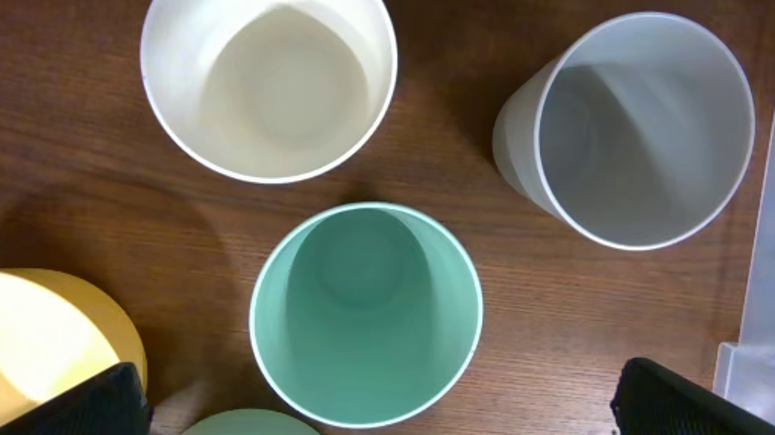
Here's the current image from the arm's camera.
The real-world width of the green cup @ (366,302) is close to eight centimetres.
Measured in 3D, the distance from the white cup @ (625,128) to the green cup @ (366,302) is fifteen centimetres.
